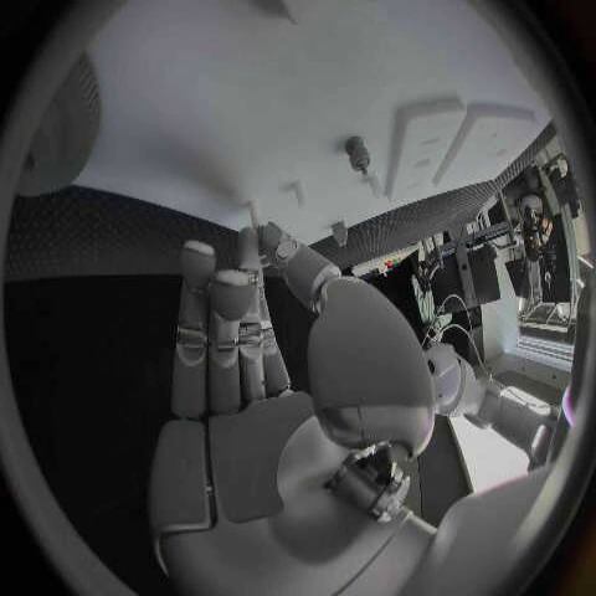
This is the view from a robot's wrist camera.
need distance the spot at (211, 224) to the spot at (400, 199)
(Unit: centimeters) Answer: 22.9
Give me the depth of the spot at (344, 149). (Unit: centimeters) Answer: 9.8
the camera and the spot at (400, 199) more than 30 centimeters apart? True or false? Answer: False.
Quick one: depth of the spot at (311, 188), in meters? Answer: 0.136
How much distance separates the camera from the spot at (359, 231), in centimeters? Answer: 29.1
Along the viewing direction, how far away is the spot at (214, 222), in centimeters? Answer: 14.9
